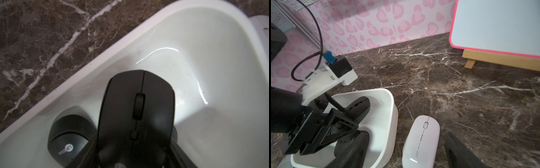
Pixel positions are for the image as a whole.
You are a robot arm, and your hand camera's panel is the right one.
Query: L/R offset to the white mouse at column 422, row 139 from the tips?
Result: Right 33 millimetres
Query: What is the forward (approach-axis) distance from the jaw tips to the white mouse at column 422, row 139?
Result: 54 millimetres
